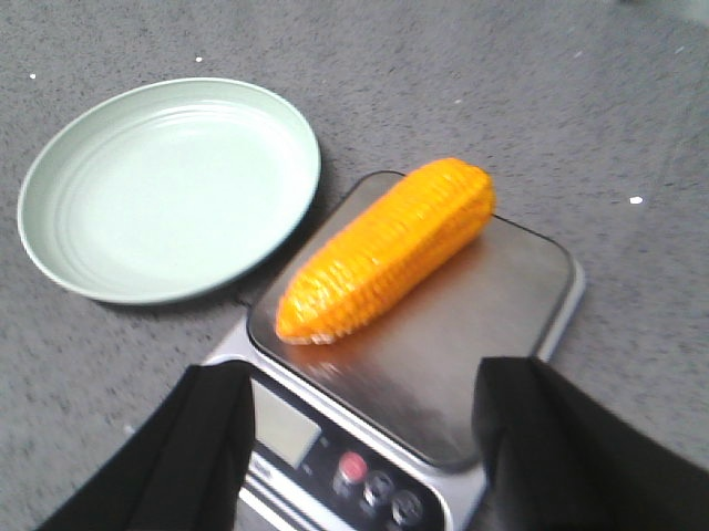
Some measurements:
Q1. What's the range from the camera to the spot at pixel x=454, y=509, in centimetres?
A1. 25.0 cm

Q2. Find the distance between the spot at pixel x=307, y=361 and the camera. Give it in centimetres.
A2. 28.4 cm

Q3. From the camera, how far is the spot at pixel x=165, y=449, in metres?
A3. 0.083 m

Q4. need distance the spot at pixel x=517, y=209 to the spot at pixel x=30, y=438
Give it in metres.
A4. 0.325 m

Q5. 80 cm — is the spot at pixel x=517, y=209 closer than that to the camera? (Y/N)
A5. Y

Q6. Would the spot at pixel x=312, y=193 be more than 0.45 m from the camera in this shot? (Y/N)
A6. N

